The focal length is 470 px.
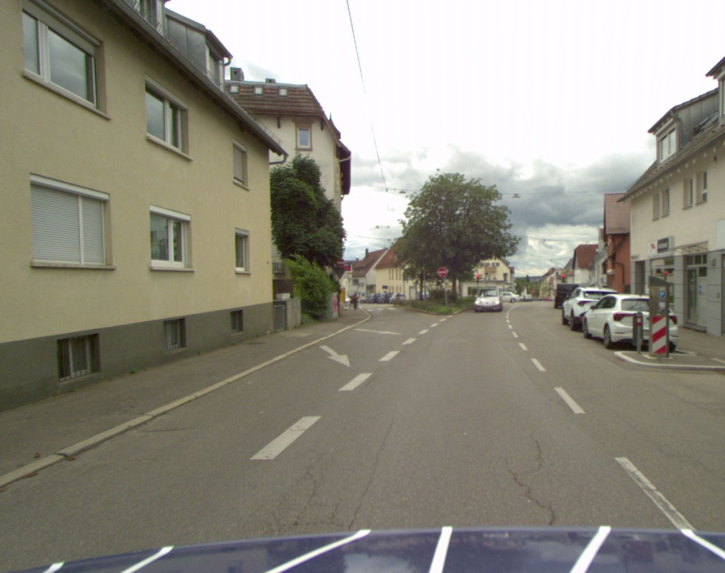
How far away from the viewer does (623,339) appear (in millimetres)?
10469

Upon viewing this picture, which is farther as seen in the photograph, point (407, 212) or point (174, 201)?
point (407, 212)

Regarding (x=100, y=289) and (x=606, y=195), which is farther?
(x=606, y=195)

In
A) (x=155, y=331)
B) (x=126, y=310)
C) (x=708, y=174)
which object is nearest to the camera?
(x=126, y=310)

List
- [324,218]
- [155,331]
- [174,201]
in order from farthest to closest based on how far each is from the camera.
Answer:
1. [324,218]
2. [174,201]
3. [155,331]

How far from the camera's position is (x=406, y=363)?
10823mm

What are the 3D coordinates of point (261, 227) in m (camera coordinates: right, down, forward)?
(-3.43, -2.13, 17.98)

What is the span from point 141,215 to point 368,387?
622 centimetres

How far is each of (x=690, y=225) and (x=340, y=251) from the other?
60.9 ft

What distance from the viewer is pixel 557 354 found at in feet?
36.7

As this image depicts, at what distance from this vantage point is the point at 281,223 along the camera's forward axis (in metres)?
26.7

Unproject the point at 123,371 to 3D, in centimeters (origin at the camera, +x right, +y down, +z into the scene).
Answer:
(-452, 168, 1019)

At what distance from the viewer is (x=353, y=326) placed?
2360cm

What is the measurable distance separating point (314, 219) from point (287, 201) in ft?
5.90

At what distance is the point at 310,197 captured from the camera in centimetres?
2672

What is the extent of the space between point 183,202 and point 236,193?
10.6ft

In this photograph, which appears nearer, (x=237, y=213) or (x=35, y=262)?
(x=35, y=262)

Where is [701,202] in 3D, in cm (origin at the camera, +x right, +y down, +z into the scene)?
(1186, -296, 1449)

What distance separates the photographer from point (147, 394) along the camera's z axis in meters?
9.02

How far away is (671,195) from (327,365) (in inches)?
605

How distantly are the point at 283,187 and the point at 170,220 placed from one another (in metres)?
14.7

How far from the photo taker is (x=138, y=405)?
8.24 m

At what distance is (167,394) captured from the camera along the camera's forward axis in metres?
8.98
